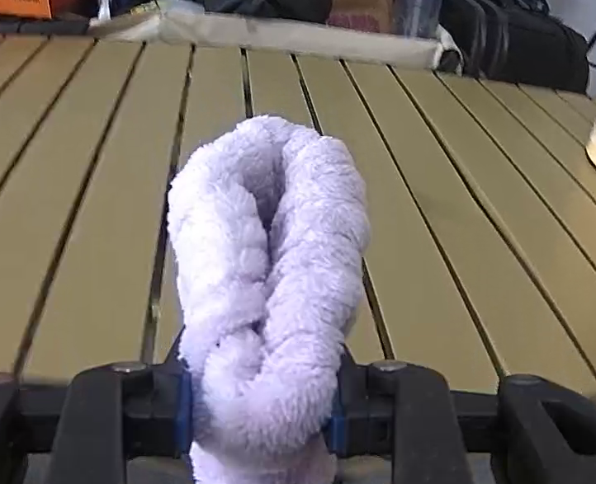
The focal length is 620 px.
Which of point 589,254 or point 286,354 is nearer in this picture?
point 286,354

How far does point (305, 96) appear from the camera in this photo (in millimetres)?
617

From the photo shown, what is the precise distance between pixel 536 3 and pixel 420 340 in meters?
0.959

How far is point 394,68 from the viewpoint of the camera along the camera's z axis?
0.746m

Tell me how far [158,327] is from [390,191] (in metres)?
0.227

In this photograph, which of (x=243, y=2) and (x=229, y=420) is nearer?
(x=229, y=420)

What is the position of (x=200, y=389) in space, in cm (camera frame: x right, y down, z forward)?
(-1.9, 2.9, 11.6)

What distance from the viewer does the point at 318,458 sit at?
0.395ft

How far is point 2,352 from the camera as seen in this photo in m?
0.271

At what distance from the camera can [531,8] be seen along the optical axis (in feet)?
3.414

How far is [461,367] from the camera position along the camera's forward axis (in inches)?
12.27

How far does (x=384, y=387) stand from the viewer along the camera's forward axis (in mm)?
104

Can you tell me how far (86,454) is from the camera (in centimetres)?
7.4

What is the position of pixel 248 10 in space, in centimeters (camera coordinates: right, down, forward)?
(-6.1, -29.1, 73.7)

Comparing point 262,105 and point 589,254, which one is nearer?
point 589,254

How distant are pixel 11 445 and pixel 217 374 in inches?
1.71

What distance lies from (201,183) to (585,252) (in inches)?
14.66

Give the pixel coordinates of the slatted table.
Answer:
[18, 199]
